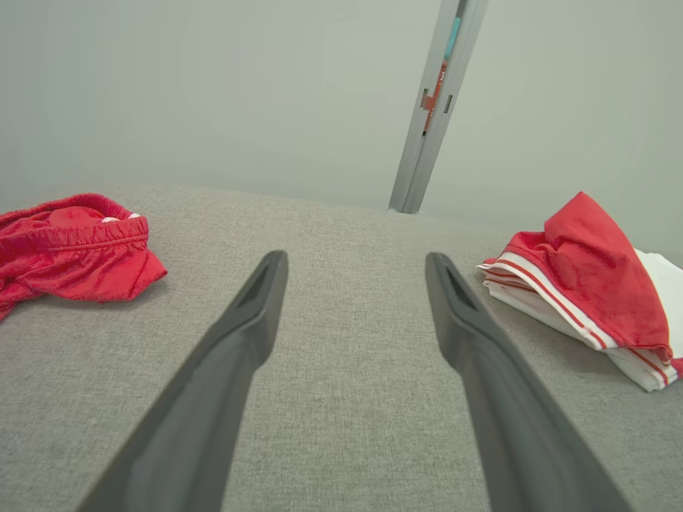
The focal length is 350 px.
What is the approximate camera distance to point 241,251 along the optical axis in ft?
1.06

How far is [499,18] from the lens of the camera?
597mm

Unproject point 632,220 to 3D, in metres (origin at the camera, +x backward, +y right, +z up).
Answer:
(-0.835, 0.722, 0.087)

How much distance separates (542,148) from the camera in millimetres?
727

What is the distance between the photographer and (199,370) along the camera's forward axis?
2.72 inches

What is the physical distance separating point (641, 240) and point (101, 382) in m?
1.13

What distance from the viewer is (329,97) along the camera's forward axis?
65.4 centimetres

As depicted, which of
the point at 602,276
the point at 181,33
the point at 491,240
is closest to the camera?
the point at 602,276

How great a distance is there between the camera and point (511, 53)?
0.63 metres

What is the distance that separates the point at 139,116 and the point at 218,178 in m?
0.18

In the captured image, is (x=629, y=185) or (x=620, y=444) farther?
(x=629, y=185)

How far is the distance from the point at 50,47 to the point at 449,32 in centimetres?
71.0

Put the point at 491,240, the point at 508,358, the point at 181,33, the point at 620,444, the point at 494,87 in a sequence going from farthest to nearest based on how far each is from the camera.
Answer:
the point at 494,87 > the point at 181,33 > the point at 491,240 > the point at 620,444 > the point at 508,358

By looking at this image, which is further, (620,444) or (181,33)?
(181,33)

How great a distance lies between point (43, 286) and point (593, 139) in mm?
927

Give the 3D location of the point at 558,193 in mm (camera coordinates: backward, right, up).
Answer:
(-785, 498, 145)

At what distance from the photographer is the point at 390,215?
45.2 centimetres

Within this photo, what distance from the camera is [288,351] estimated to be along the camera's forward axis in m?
0.24

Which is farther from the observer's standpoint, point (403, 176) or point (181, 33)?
point (403, 176)

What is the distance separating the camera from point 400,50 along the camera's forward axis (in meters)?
0.62

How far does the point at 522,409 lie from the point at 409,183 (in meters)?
0.73

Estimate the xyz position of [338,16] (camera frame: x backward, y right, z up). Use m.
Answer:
(-0.584, -0.005, 0.415)

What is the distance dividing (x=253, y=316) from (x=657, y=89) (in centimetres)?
95.8
